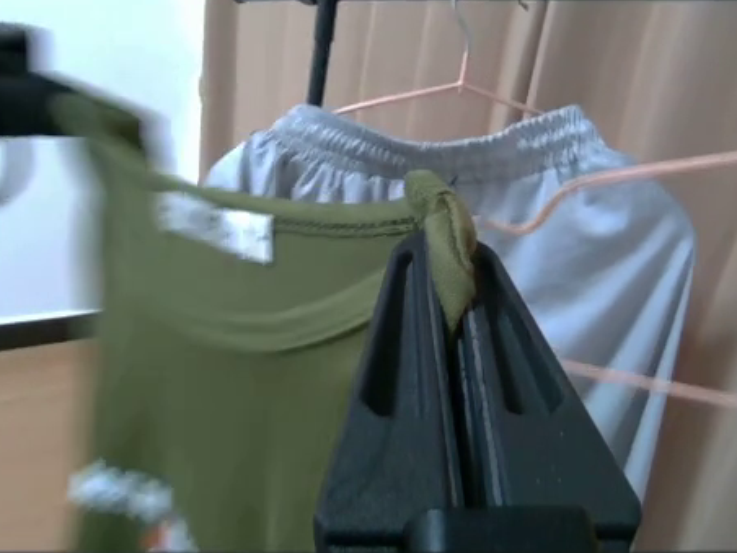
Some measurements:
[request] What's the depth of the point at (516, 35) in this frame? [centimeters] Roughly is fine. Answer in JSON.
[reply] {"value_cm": 53}
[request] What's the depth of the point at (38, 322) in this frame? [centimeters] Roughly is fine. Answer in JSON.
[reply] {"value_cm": 165}
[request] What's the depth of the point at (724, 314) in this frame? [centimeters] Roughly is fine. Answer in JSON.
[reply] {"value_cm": 43}
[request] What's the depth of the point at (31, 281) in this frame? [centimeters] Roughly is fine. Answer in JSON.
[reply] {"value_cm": 161}
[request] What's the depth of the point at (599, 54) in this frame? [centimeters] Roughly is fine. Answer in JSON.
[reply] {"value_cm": 47}
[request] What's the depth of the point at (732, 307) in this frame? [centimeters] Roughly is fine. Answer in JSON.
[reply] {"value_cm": 42}
